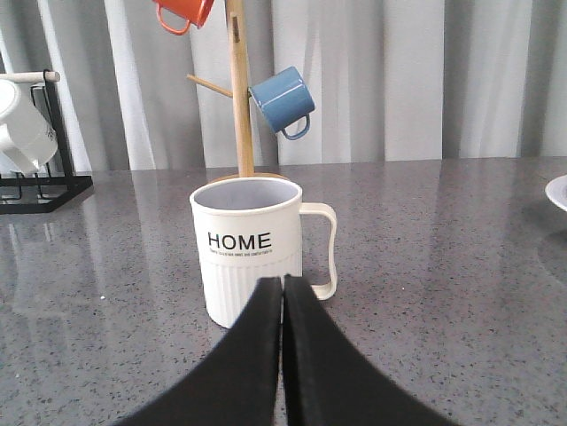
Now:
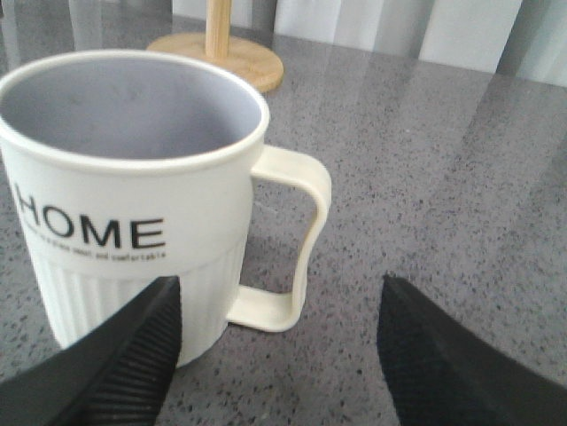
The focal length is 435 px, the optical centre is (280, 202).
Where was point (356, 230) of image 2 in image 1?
[361, 258]
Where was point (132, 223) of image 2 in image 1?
[258, 235]
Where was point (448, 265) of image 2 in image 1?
[419, 265]
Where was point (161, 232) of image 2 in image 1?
[269, 239]
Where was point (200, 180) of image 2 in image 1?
[281, 213]
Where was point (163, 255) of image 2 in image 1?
[271, 250]
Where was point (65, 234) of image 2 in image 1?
[231, 247]
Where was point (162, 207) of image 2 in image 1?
[269, 227]
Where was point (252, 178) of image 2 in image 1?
[300, 215]
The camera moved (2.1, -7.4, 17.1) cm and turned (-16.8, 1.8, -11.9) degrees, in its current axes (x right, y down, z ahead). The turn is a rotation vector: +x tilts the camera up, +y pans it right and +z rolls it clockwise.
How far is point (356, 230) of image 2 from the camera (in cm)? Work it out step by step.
In image 1: (361, 258)
Lens distortion: small
With the camera's turn undone = (361, 258) rotated by (16.8, -1.8, 11.9) degrees = (347, 145)
Shift in y = 145 - 230 = -85 px
Pixels from centre = 145 - 202 = -57 px
Depth = (focal length * move down - pixels from centre * move ahead) / shift = (435 * (-7.4) - (-57) * 17.1) / (-85) = (-3219 - (-974.7)) / (-85) = -2244.3 / (-85) = 26.4 cm
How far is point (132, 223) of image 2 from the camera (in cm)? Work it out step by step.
In image 1: (258, 235)
Lens distortion: small
With the camera's turn undone = (258, 235) rotated by (16.8, -1.8, 11.9) degrees = (251, 100)
Shift in y = 100 - 223 = -123 px
Pixels from centre = 100 - 202 = -102 px
Depth = (focal length * move down - pixels from centre * move ahead) / shift = (435 * (-7.4) - (-102) * 17.1) / (-123) = (-3219 - (-1744.2)) / (-123) = -1474.8 / (-123) = 12.0 cm
